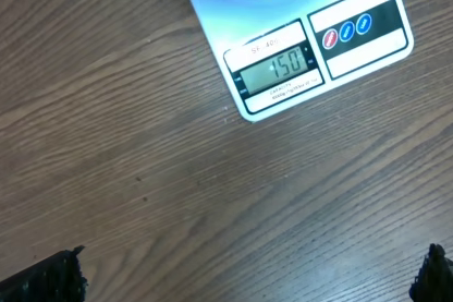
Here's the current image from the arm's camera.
Give the straight-line distance between the display and the tool tip.
(A) 218 mm
(B) 126 mm
(C) 73 mm
(D) 376 mm
A
is the white scale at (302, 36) on the gripper's right side
(A) Yes
(B) No
A
How far ahead of the fingertips is the white scale, measured along the gripper's pointing direction?
(A) 448 mm
(B) 904 mm
(C) 110 mm
(D) 222 mm
D
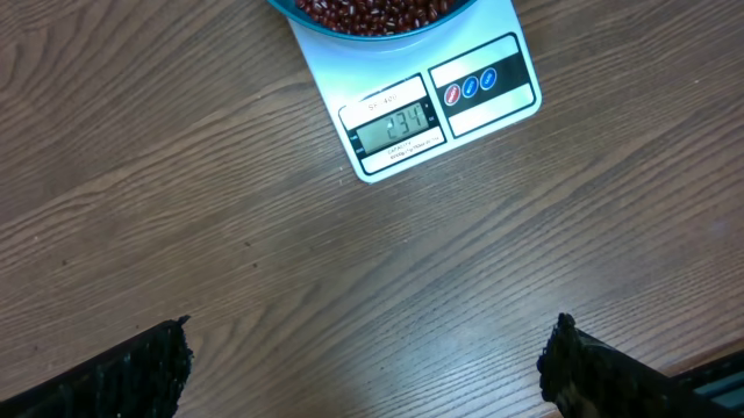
Give the straight-line distance between the display at (401, 123) and the tool tip.
(A) 152 mm
(B) 218 mm
B
is the white scale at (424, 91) on the gripper's right side
(A) No
(B) Yes
B
How far ahead of the fingertips is the white scale, measured along the gripper's pointing direction?
(A) 222 mm
(B) 405 mm
A
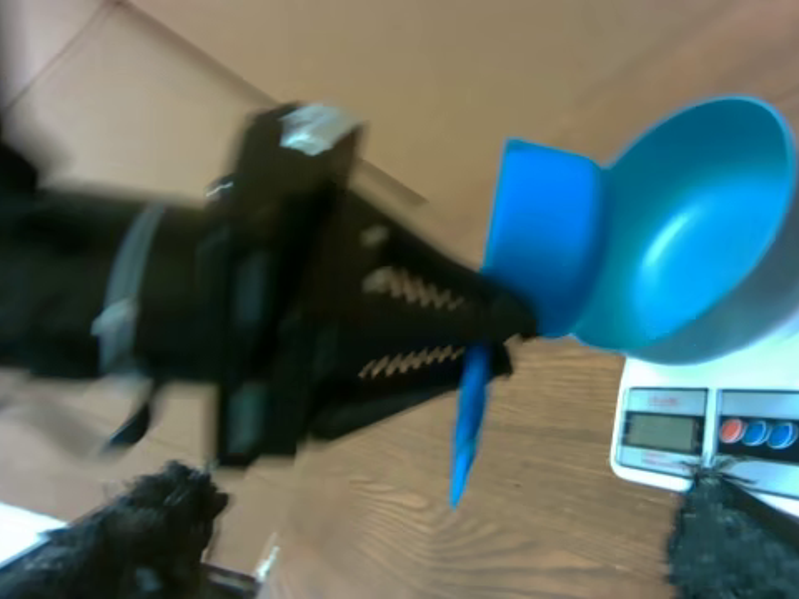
Give the straight-line distance between the scale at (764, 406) and the tool tip.
(A) 269 mm
(B) 149 mm
A
